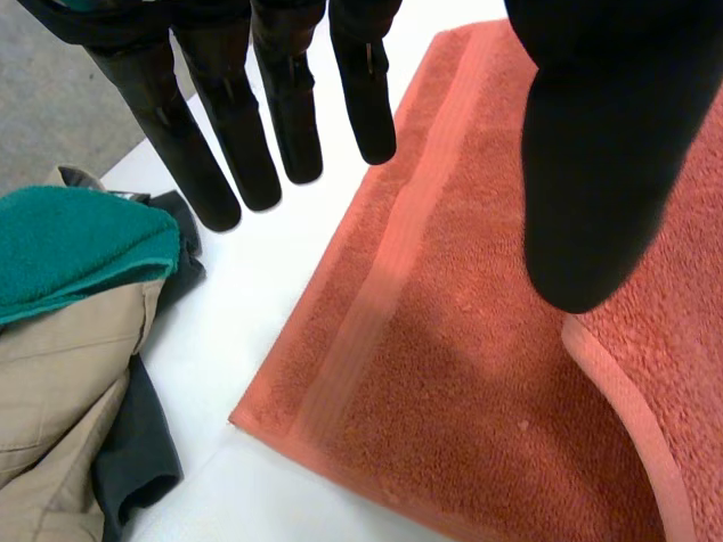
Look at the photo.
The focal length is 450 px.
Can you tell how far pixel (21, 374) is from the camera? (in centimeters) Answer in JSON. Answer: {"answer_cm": 28.7}
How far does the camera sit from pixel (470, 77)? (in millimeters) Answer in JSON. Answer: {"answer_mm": 353}
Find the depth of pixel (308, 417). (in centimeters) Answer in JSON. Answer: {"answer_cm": 24.6}
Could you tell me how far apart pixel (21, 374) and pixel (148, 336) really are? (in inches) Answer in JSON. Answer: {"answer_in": 3.2}
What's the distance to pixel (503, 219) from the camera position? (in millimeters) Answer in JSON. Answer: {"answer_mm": 259}
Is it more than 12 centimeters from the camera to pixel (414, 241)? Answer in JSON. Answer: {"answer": true}
